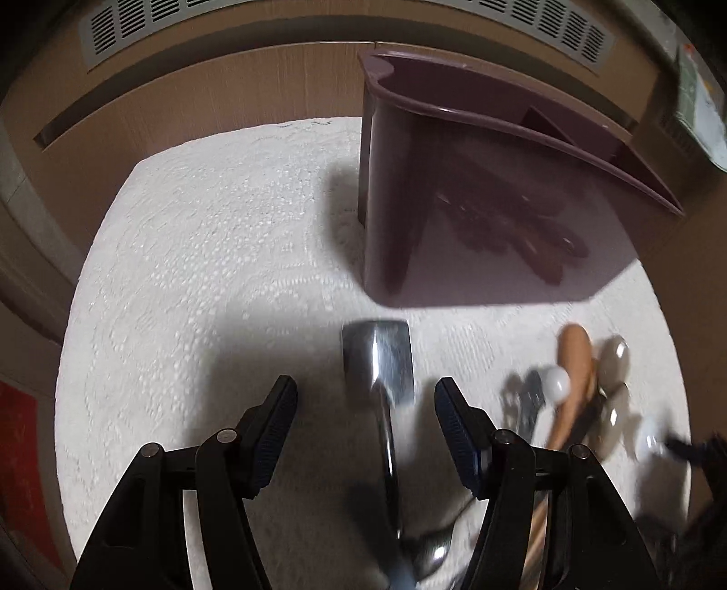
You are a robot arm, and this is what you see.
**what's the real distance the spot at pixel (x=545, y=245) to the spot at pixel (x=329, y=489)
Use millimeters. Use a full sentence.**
The real-world distance between the spot at pixel (x=545, y=245) and the spot at pixel (x=329, y=489) is approximately 140 millimeters.

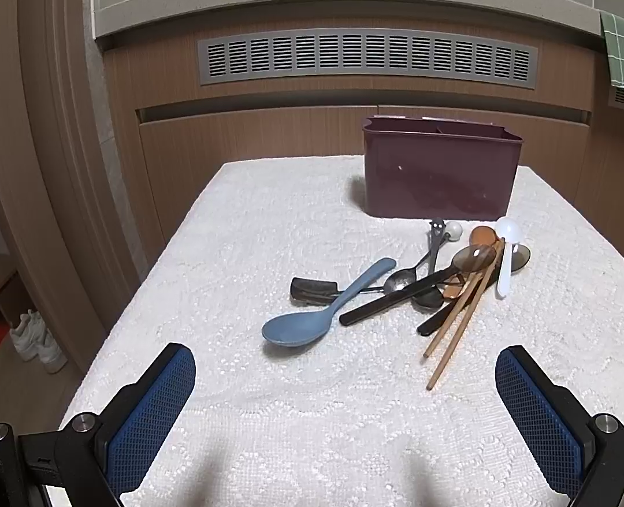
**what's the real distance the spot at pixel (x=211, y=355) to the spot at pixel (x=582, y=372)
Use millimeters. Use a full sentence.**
The real-world distance between the spot at pixel (x=211, y=355) and the spot at pixel (x=582, y=372) is approximately 278 millimeters.

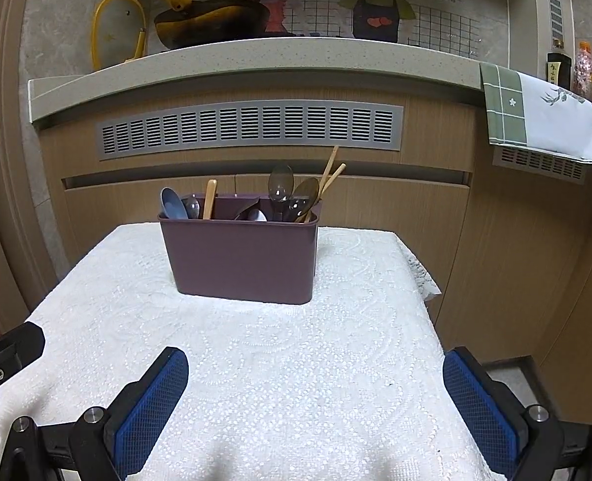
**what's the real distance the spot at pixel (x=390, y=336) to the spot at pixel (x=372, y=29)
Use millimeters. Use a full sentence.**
The real-world distance between the spot at pixel (x=390, y=336) and the spot at pixel (x=372, y=29) is approximately 994 millimeters.

